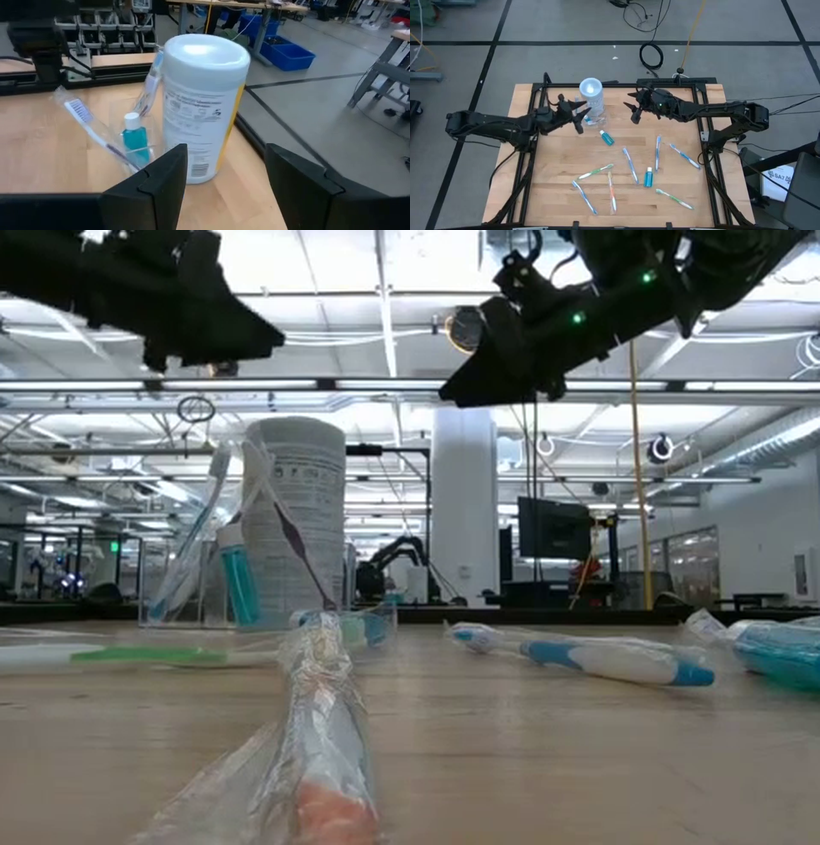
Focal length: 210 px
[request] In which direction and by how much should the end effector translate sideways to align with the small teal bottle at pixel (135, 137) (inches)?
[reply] 4.7 left
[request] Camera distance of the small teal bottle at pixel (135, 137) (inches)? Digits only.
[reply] 12.4
